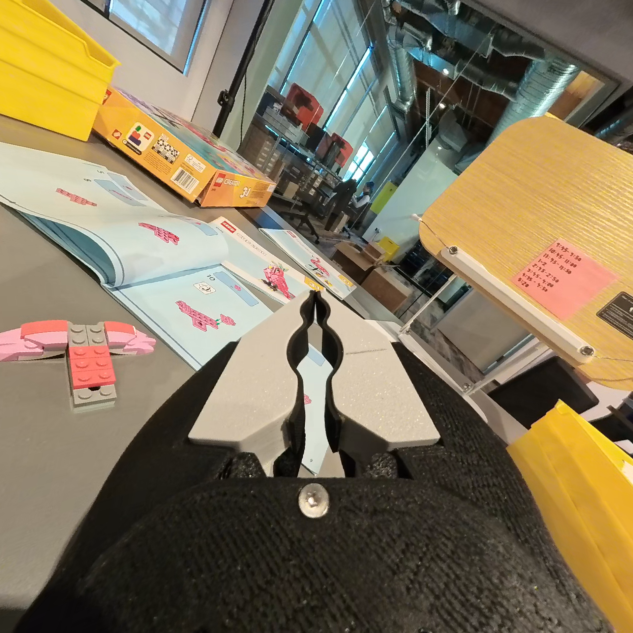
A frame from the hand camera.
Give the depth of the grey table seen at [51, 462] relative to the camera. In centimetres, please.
Approx. 11 cm
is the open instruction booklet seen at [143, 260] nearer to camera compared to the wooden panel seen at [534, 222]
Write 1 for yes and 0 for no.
1
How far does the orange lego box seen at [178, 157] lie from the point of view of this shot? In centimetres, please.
Approx. 36 cm
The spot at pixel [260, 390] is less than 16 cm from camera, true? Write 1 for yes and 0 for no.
1
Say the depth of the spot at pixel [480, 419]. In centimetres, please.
Approx. 7 cm
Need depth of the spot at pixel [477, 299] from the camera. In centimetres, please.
Approx. 383 cm
